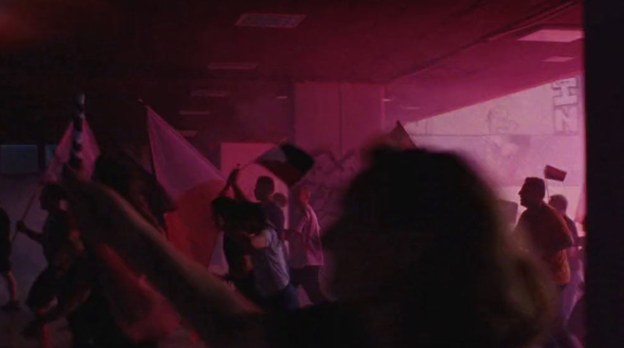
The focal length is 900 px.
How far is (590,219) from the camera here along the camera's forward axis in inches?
210

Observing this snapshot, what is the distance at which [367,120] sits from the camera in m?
17.0

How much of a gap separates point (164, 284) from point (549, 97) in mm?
45423

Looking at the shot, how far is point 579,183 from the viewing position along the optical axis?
40.0m

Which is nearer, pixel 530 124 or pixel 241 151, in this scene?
pixel 241 151

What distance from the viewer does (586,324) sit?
5.38 meters

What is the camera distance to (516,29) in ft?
39.9

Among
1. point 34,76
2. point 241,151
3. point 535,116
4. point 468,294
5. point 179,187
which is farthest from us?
point 535,116

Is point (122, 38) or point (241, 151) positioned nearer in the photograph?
point (122, 38)

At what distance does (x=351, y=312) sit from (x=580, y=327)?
30.8ft

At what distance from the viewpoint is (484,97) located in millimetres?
20301

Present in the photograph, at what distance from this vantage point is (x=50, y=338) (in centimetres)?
1180

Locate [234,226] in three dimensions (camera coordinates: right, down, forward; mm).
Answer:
(-680, 460, 7923)

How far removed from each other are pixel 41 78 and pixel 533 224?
33.2ft

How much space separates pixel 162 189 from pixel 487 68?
919 centimetres

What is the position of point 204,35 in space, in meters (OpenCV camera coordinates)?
(-1.45, -1.89, 12.47)

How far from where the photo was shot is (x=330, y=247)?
1664 mm

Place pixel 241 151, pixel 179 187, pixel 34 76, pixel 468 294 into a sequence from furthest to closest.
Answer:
pixel 241 151
pixel 34 76
pixel 179 187
pixel 468 294

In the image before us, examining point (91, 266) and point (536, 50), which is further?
point (536, 50)

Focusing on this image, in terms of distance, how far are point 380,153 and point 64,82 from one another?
619 inches

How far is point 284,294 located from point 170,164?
5.32 feet

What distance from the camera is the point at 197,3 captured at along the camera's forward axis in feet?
34.5

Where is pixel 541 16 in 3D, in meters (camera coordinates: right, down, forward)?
(2.91, -1.99, 11.38)
